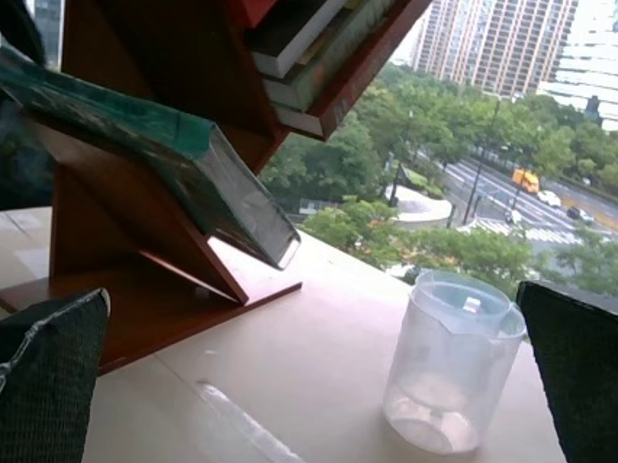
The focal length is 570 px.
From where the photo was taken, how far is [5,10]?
1.205 ft

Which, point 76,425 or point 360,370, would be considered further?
point 360,370

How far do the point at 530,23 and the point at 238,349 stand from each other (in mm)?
832

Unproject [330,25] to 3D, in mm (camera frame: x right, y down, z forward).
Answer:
(15, -149, 419)

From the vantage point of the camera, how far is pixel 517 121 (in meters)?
1.098

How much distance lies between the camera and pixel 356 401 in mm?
465

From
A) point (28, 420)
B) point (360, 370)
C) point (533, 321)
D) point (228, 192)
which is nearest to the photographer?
point (28, 420)

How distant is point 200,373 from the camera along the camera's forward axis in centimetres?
45.7

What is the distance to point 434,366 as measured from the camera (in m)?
0.415

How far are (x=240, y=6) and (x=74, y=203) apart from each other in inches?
10.53

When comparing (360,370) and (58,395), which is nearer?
(58,395)

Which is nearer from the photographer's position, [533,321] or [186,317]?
[533,321]

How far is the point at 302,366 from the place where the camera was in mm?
499

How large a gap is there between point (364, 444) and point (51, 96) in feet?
1.069

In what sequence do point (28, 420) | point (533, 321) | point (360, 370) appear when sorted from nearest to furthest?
point (28, 420)
point (533, 321)
point (360, 370)

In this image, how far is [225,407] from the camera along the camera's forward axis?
426 millimetres

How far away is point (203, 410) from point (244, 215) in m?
0.148

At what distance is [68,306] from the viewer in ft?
0.278

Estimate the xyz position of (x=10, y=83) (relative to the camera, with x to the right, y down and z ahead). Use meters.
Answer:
(-0.202, -0.101, 0.372)

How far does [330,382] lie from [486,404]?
0.125 meters

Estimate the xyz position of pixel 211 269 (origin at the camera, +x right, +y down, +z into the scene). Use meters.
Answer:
(-0.091, 0.035, 0.526)

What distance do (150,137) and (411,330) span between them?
0.232 meters

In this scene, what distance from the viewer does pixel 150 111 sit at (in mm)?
332
